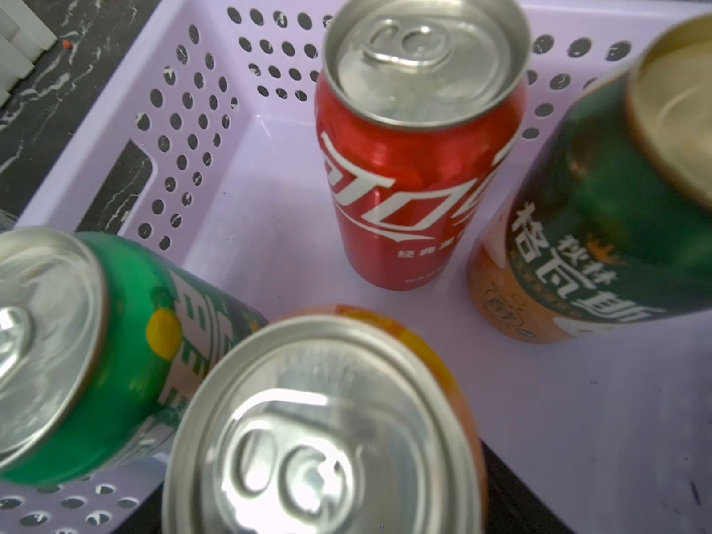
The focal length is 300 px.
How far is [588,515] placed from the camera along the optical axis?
0.457ft

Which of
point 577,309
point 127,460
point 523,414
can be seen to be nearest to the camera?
point 127,460

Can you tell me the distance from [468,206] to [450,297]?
0.273 feet

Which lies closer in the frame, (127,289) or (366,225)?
(127,289)

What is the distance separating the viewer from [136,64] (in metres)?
0.148

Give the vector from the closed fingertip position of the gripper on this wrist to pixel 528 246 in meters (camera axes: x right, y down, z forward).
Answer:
(0.063, -0.058, 0.012)

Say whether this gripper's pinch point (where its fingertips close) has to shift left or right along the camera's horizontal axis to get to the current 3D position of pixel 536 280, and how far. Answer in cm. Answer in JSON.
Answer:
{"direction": "right", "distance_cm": 6.8}

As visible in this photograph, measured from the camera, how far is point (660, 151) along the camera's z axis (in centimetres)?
7.0

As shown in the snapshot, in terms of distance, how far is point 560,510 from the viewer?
0.141 meters

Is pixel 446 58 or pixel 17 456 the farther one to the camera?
pixel 446 58

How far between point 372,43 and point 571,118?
6.0 cm

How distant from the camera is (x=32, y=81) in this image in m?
0.291

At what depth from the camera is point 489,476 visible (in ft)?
0.252

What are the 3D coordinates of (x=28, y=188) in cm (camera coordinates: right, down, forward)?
(-28.0, -6.2, 24.2)

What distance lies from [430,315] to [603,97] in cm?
11.7

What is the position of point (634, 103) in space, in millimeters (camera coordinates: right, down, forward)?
(65, -35, 73)

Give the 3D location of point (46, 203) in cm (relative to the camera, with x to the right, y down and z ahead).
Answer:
(-13.5, -2.6, 12.4)

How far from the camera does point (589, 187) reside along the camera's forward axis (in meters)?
0.080

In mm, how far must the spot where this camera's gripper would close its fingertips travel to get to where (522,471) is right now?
106

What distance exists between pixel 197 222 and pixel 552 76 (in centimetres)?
22.1

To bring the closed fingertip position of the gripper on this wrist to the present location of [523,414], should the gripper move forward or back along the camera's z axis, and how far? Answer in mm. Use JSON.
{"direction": "forward", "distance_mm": 60}

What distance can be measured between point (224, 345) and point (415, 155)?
8.7cm

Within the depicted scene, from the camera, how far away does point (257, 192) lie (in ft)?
0.696

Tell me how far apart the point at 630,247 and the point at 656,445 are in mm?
131

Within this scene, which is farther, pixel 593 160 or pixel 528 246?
pixel 528 246

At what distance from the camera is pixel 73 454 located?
6.6 centimetres

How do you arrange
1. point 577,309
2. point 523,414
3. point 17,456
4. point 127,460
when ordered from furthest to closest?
point 523,414 > point 577,309 > point 127,460 > point 17,456
